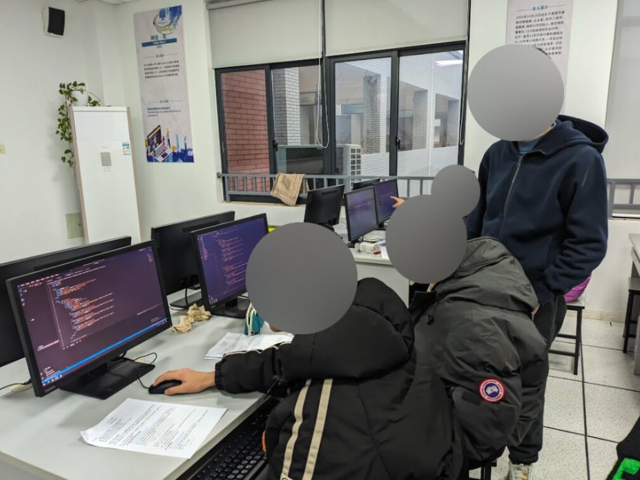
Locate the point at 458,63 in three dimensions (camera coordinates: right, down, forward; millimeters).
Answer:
(1202, -1524, 3693)

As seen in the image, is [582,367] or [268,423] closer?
[268,423]

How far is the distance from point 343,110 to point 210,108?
4.60 feet

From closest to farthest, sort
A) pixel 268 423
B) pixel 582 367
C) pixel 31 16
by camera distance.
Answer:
pixel 268 423 < pixel 582 367 < pixel 31 16

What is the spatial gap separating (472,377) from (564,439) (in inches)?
62.6

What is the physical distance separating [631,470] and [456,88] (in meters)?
3.69

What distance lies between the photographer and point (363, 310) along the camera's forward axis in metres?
0.85

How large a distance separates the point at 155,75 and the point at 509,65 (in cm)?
441

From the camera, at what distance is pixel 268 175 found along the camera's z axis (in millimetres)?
4562

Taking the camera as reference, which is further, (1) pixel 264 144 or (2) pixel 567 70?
(1) pixel 264 144

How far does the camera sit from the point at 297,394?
846 mm

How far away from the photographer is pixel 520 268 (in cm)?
108

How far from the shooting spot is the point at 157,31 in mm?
4508

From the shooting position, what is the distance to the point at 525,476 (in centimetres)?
165

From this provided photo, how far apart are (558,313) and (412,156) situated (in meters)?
2.60

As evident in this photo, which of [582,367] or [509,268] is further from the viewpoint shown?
[582,367]

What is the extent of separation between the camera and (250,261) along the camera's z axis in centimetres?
52

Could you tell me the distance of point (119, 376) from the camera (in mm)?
1386

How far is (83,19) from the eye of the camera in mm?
4480

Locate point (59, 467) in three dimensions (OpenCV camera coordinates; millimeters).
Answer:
(-612, 534, 1003)

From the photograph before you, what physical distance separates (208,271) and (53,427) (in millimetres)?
745

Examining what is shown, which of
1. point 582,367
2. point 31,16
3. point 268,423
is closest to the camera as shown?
point 268,423

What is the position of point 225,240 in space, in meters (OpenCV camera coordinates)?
(-0.40, 0.00, 1.82)
